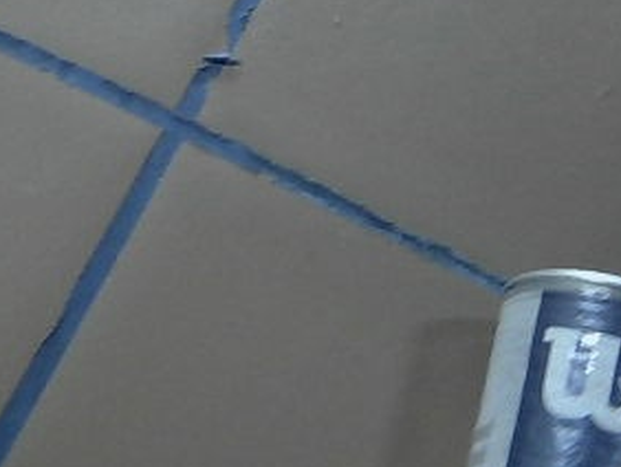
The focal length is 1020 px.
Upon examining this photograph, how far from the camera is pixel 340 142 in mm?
413

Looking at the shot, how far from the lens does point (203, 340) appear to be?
37.8cm

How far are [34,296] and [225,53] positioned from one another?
0.414 feet

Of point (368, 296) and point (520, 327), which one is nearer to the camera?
point (520, 327)

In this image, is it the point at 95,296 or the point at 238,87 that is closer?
the point at 95,296

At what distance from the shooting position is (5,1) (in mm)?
406

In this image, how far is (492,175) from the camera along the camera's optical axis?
0.420 m

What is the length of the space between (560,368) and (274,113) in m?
0.147

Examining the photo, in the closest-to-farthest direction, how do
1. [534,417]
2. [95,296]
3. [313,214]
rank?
[534,417]
[95,296]
[313,214]

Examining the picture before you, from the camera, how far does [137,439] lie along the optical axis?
36.3 centimetres

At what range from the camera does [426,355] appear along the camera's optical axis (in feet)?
1.283

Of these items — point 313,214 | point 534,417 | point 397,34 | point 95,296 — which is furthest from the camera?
point 397,34

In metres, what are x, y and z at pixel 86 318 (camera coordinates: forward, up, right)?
(0.373, -0.031, -0.082)

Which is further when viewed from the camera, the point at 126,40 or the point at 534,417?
the point at 126,40

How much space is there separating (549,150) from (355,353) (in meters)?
0.119

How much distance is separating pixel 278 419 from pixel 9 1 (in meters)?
0.199

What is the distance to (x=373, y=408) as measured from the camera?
0.381 m

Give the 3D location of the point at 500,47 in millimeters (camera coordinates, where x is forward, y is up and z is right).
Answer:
(440, 79, 80)

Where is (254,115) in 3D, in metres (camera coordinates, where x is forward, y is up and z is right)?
(0.410, 0.047, -0.022)

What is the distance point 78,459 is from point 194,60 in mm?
163

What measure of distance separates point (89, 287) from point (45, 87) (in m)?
0.085

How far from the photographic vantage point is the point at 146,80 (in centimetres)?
40.7

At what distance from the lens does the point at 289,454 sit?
37.1 cm
